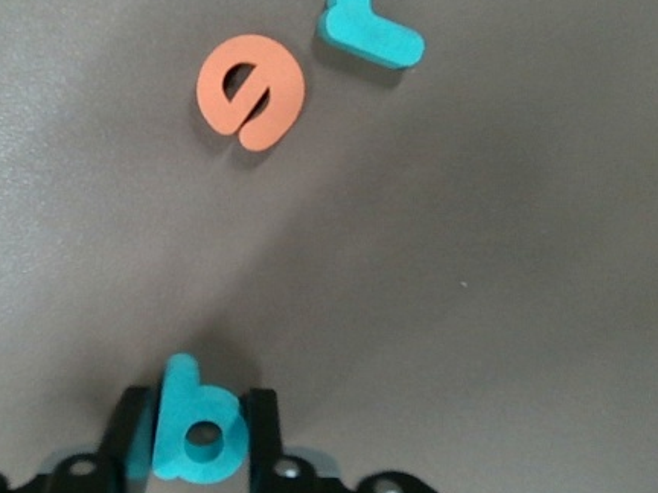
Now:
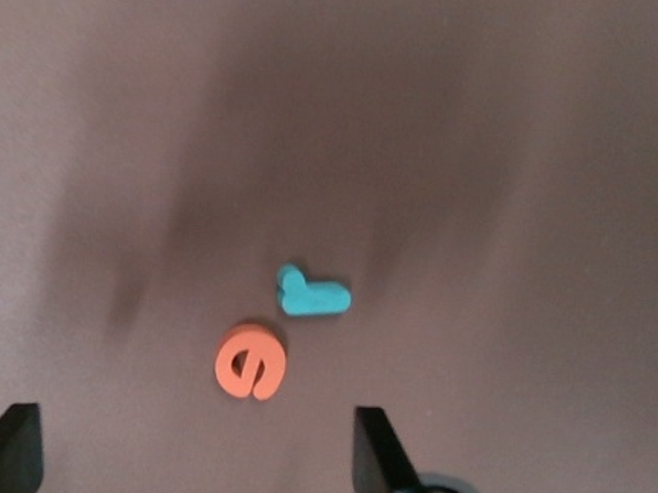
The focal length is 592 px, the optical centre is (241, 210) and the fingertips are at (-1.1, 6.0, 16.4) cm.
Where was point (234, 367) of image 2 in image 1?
[226, 84]
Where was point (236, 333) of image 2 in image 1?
[245, 34]
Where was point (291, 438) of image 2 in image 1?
[268, 232]
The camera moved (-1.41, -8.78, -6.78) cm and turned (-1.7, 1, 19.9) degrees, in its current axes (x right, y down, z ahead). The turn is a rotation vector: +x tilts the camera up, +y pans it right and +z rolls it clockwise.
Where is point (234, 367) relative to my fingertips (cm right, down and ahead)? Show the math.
Match in image 1: (226, 84)
Lens distortion: small
Corrected for the turn = (226, 84) rotated by (1.7, -1, -19.9) degrees = (170, 80)
Disparity in y = 80 - 367 = -287 px
Pixels from centre = 80 - 210 = -130 px
Depth = (focal length · move down - pixels from centre · move ahead) / disparity = (592 · (-8.78) - (-130) · (-6.78)) / (-287) = (-5197.76 - 881.4) / (-287) = -6079.16 / (-287) = 21.2 cm
Right of the camera = (x - centre x) · depth / focal length = (234 - 241) · 21.2 / 592 = -0.3 cm
Down from the camera = (y - centre y) · depth / focal length = (367 - 210) · 21.2 / 592 = 5.6 cm
Offset = (right, down, depth) - fingertips = (-0.3, 5.6, 21.2) - (-1.1, 6.0, 16.4) = (0.8, -0.4, 4.8) cm
Would the fingertips close on that exact spot? no
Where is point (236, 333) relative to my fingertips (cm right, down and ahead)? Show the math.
Match in image 1: (245, 34)
Lens distortion: small
Corrected for the turn = (245, 34) rotated by (1.7, -1, -19.9) degrees = (171, 26)
Disparity in y = 26 - 333 = -307 px
Pixels from centre = 26 - 210 = -184 px
Depth = (focal length · move down - pixels from centre · move ahead) / disparity = (592 · (-8.78) - (-184) · (-6.78)) / (-307) = (-5197.76 - 1247.52) / (-307) = -6445.28 / (-307) = 21.0 cm
Right of the camera = (x - centre x) · depth / focal length = (236 - 241) · 21.0 / 592 = -0.2 cm
Down from the camera = (y - centre y) · depth / focal length = (333 - 210) · 21.0 / 592 = 4.4 cm
Offset = (right, down, depth) - fingertips = (-0.2, 4.4, 21.0) - (-1.1, 6.0, 16.4) = (0.9, -1.6, 4.6) cm
Would the fingertips close on that exact spot? no
